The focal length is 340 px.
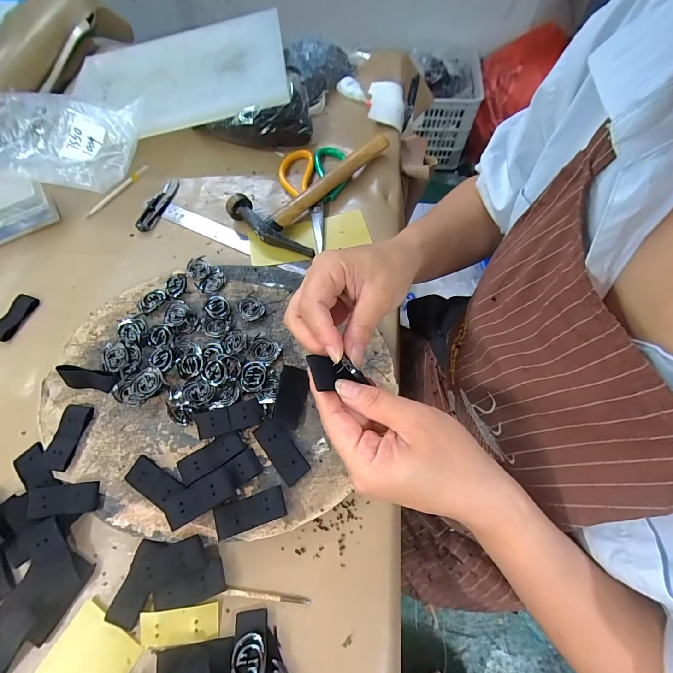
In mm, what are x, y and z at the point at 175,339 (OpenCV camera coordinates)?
(-176, 4, 372)

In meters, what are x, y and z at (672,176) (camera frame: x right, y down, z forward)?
(0.170, -0.081, 0.172)

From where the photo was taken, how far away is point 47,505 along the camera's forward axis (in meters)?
0.305

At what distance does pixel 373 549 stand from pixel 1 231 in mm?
601

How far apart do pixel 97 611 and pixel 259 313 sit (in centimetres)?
30.1

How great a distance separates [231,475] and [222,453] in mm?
22

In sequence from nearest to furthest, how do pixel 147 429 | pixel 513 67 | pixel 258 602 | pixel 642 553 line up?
pixel 642 553
pixel 258 602
pixel 147 429
pixel 513 67

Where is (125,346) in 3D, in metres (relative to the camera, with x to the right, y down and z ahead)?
(-0.227, 0.011, 0.366)

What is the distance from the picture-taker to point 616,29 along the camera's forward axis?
0.203 metres

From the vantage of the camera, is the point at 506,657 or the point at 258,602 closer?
the point at 258,602

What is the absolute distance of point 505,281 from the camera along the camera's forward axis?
26.8 cm

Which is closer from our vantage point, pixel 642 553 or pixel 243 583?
pixel 642 553

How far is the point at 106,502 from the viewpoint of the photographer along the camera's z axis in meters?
0.310

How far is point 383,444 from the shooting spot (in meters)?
0.199

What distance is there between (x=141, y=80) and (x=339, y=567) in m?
0.794

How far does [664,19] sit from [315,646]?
46.2 cm

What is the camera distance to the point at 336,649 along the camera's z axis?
270 millimetres

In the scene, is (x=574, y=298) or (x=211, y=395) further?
(x=211, y=395)

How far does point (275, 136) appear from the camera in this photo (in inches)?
20.16

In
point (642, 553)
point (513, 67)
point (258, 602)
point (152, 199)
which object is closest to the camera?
point (642, 553)

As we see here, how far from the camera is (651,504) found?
174 mm

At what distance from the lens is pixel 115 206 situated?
0.505 m

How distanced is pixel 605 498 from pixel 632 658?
0.098 metres
